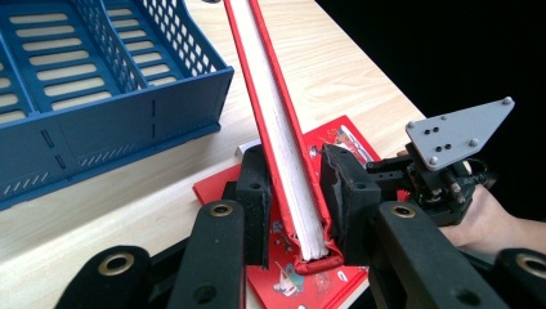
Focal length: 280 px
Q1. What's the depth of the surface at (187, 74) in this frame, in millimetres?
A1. It's about 365 mm away.

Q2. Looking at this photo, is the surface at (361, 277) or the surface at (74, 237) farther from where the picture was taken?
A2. the surface at (361, 277)

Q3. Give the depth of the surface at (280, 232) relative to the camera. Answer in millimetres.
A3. It's about 283 mm away.

